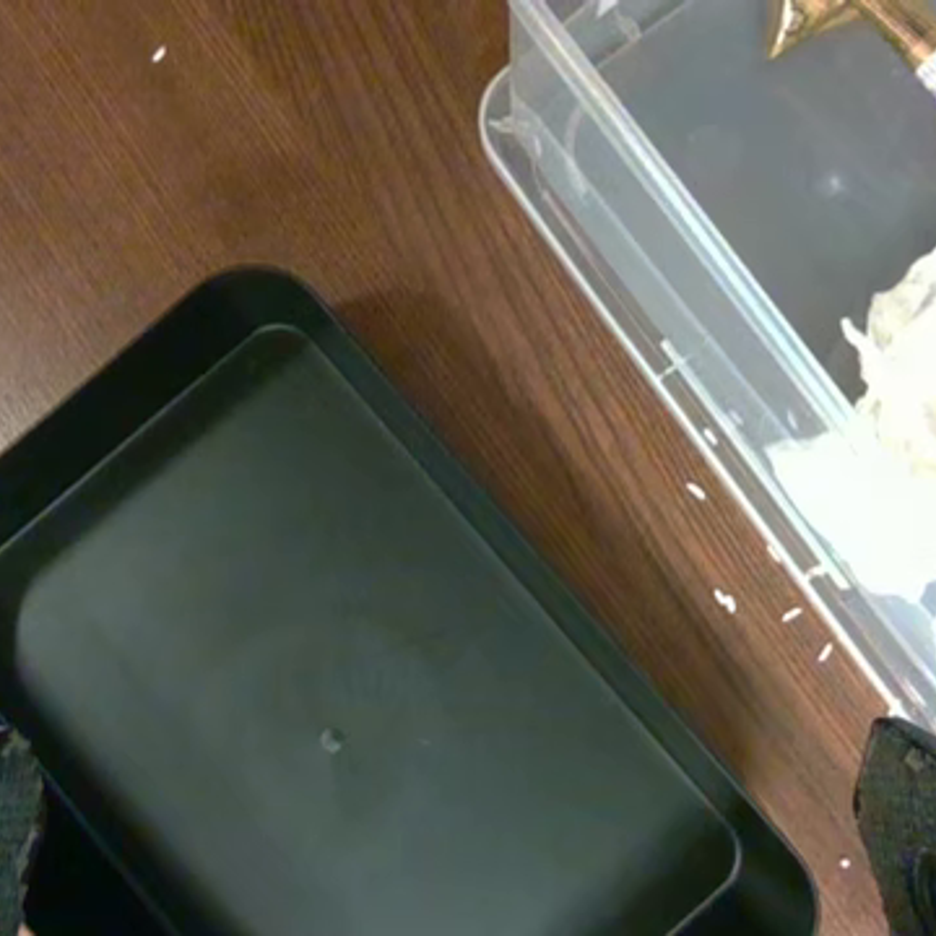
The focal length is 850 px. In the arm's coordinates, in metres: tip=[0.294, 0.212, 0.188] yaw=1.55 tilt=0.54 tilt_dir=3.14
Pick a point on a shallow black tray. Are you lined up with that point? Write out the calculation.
Shallow black tray: pixel (297, 648)
Where the gripper would land: (457, 615)
Gap right in the image: about -0.055 m
Gap up in the image: about -0.012 m
Image right, in the arm's axes = (cos(yaw), sin(yaw)) = (cos(1.55), sin(1.55)) = (0.021, 1.000)
Image up, in the arm's axes = (-sin(yaw), cos(yaw)) = (-1.000, 0.021)
Move = gap right * image right + gap up * image up = -0.055 * (0.021, 1.000) + (-0.012) * (-1.000, 0.021) = (0.011, -0.055) m
Target = tip + move = (0.294, 0.212) + (0.011, -0.055) = (0.305, 0.157) m
Distance to move = sqrt(0.011^2 + (-0.055)^2) = 0.056 m
Lined up (within 0.02 m)? 0.056 >= 0.02, so no
